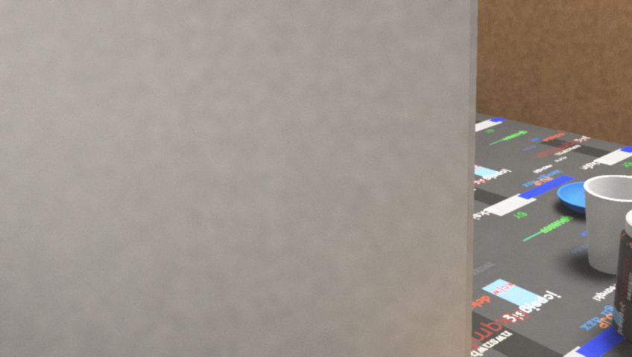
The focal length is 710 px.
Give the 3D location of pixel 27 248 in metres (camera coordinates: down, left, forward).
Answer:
(0.044, 0.181, 0.445)

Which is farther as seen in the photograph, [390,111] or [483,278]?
[483,278]

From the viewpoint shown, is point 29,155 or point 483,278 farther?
point 483,278

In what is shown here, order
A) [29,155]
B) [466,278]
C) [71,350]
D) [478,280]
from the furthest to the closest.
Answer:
[478,280] > [466,278] > [71,350] > [29,155]

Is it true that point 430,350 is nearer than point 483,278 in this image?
Yes

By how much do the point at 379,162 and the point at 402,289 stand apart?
99mm

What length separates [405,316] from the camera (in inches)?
20.09

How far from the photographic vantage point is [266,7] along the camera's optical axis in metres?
0.419

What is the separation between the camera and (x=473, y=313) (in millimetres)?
735

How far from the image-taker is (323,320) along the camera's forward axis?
0.500 metres

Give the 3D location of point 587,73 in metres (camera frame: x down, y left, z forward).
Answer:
(-0.179, -0.462, 1.207)

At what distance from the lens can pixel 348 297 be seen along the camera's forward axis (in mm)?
497

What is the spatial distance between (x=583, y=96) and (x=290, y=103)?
3.026ft

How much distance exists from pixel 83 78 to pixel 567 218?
2.326 ft

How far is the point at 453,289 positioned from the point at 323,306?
95 mm

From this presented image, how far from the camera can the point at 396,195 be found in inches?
18.74

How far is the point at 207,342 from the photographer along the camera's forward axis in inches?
19.30

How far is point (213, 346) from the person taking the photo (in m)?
0.492

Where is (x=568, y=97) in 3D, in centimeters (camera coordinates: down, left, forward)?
(-14.4, -44.4, 124.9)

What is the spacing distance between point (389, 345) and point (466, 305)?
6.4 centimetres

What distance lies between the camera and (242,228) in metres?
0.465

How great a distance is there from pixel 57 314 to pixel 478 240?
0.567m

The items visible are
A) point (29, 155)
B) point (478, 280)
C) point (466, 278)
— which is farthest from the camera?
point (478, 280)
